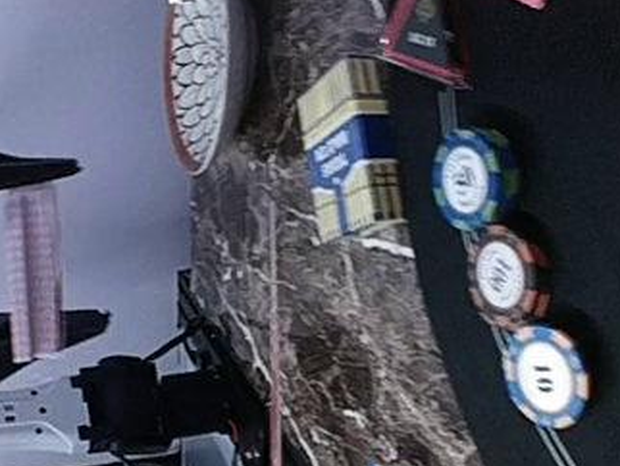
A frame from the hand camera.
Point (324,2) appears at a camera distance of 394 millimeters.
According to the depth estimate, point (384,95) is 341 millimeters from the camera.
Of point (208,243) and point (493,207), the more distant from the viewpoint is point (208,243).
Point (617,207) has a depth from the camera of 209 millimeters.
